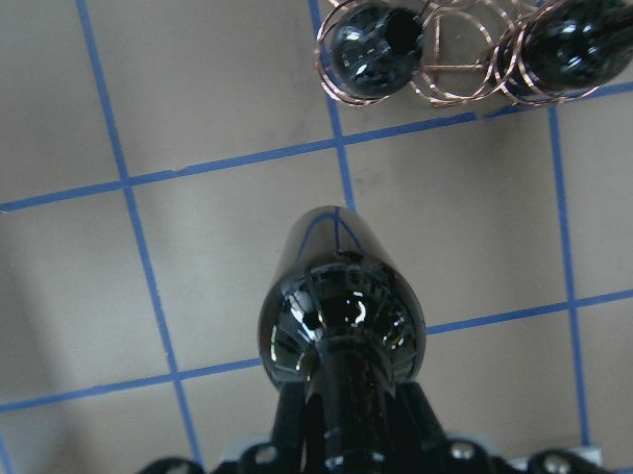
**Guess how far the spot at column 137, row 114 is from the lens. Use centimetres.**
Somewhere near 52.7 centimetres.

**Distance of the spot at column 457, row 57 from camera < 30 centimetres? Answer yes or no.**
no

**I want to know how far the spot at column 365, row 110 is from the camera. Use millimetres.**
It's 529 millimetres away.

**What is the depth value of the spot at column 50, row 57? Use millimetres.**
About 516 millimetres from the camera.

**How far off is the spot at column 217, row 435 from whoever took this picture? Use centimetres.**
Somewhere near 60.1 centimetres.

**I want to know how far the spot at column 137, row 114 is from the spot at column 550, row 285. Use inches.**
Somewhere around 20.0 inches.

